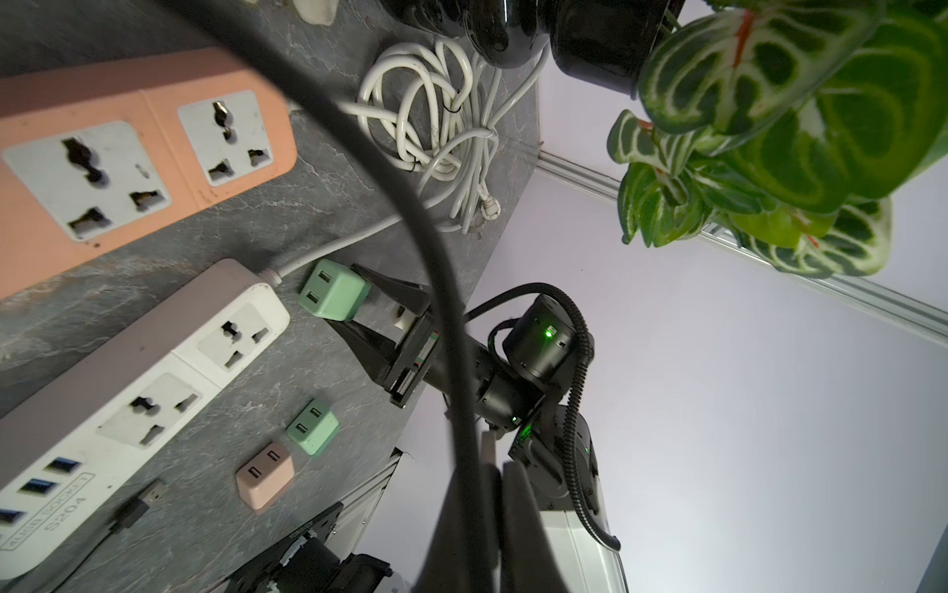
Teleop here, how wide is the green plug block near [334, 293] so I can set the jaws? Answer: roughly 4 centimeters
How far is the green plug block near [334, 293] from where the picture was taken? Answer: Close to 24 centimeters.
